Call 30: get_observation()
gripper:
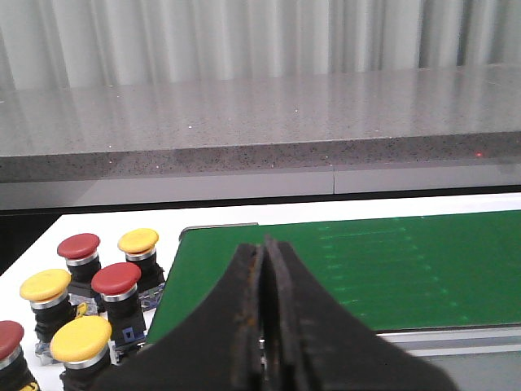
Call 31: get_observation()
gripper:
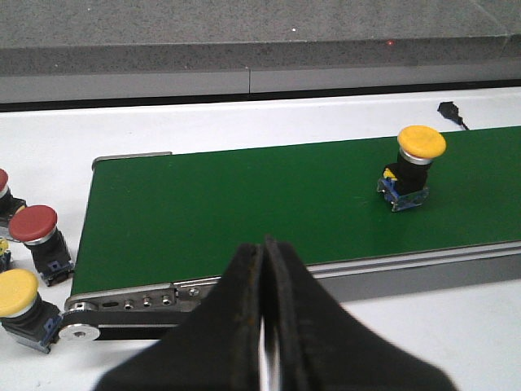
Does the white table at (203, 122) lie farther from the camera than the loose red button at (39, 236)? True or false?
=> True.
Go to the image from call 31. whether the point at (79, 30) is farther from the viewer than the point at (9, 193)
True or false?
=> True.
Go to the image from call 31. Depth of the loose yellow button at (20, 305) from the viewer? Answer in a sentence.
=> Along the camera's viewing axis, the loose yellow button at (20, 305) is 29.2cm out.
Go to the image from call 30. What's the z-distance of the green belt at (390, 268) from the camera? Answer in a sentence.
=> Relative to the camera, the green belt at (390, 268) sits at a depth of 32.6cm.
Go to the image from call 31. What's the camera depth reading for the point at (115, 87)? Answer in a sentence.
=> The z-distance from the camera to the point at (115, 87) is 56.6cm.
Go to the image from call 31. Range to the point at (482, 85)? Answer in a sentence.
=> Along the camera's viewing axis, the point at (482, 85) is 65.3cm out.
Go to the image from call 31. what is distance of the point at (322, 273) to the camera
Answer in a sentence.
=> Looking through the camera, the point at (322, 273) is about 33.9cm away.
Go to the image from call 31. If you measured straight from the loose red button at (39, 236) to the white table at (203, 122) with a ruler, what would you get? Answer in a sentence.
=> In the real scene, the loose red button at (39, 236) and the white table at (203, 122) are separated by 28.1cm, point to point.
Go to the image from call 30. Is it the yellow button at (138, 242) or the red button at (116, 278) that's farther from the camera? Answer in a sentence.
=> For the yellow button at (138, 242) versus the red button at (116, 278), the deeper object is the yellow button.
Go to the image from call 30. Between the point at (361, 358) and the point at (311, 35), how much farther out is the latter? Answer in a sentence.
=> The point at (311, 35) is more remote from the camera than the point at (361, 358) by 91.6cm.
